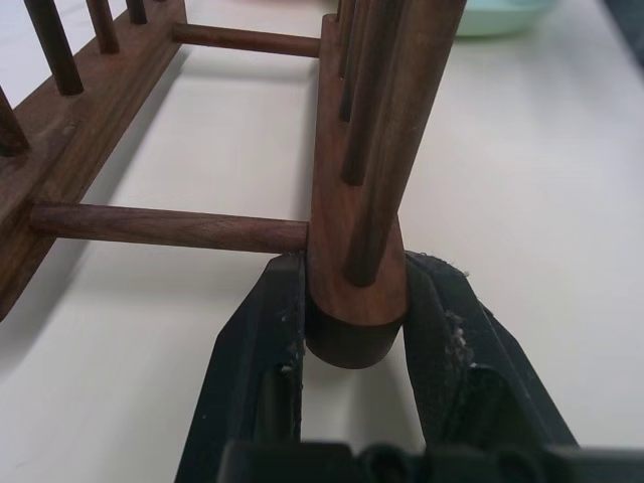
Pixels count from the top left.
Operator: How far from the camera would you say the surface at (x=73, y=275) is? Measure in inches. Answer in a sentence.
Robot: The surface at (x=73, y=275) sits 5.0 inches from the camera.
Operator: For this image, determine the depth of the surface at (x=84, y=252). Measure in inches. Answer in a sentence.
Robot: In this image, the depth of the surface at (x=84, y=252) is roughly 5.3 inches.
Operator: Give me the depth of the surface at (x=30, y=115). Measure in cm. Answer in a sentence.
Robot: Relative to the camera, the surface at (x=30, y=115) sits at a depth of 12.6 centimeters.
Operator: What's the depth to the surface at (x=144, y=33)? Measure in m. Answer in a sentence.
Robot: The distance from the camera to the surface at (x=144, y=33) is 0.171 meters.
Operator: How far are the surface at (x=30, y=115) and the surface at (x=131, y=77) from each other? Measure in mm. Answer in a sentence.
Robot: distance from the surface at (x=30, y=115) to the surface at (x=131, y=77) is roughly 40 millimeters
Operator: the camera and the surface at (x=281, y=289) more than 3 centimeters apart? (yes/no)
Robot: Yes.
